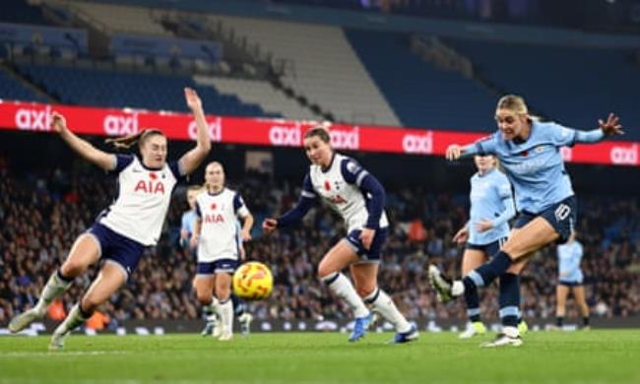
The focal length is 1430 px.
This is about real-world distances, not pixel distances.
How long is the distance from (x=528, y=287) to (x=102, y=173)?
40.7 ft

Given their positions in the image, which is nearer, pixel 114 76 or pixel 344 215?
pixel 344 215

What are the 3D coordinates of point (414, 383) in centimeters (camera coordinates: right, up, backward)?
(62, -127, -949)

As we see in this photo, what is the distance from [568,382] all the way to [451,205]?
107 ft

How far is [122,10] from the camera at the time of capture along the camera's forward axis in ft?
140

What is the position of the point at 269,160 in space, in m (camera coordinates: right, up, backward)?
(-1.39, 0.85, -39.16)

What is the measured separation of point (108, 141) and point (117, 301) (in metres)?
15.1

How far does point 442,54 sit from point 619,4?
7135 millimetres

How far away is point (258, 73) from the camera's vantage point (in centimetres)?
4216

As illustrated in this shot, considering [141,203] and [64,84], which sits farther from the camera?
[64,84]

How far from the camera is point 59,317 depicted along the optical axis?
28.6m

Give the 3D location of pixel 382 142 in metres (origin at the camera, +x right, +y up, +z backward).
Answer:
(1.60, 1.28, -36.72)

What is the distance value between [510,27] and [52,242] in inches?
940

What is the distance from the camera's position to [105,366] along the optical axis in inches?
443

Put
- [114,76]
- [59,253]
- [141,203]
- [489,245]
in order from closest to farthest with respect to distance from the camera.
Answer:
[141,203]
[489,245]
[59,253]
[114,76]

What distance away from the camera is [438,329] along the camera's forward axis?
1356 inches

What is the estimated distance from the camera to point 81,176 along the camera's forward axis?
113ft

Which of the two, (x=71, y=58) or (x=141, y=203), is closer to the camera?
(x=141, y=203)

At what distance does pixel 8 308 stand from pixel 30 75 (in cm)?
856

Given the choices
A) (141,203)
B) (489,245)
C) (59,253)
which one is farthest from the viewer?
(59,253)

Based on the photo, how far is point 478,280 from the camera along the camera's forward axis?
13.8 m

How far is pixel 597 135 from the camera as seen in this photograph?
14.2 meters

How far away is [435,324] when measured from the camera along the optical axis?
114ft
